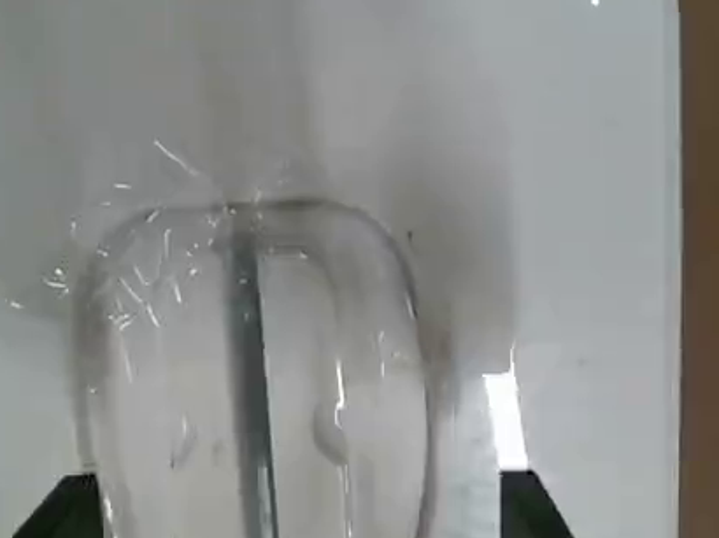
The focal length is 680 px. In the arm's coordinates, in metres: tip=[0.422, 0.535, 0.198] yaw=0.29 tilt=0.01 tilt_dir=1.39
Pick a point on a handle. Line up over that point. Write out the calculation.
Handle: at (249, 421)
Going straight down, the gripper lands at: (311, 437)
Error right in the image ~ -0.016 m
Error up in the image ~ 0.005 m
Image right, in the arm's axes = (cos(yaw), sin(yaw)) = (cos(0.29), sin(0.29)) = (0.958, 0.286)
Image up, in the arm's axes = (-sin(yaw), cos(yaw)) = (-0.286, 0.958)
Move = error right * image right + error up * image up = -0.016 * (0.958, 0.286) + 0.005 * (-0.286, 0.958) = (-0.017, 0.000) m
New position = tip + move = (0.422, 0.535) + (-0.017, 0.000) = (0.405, 0.535) m
Distance to move = sqrt((-0.017)**2 + 0.000**2) = 0.017 m
Already lined up (within 0.02 m)? 0.017 < 0.02, so yes
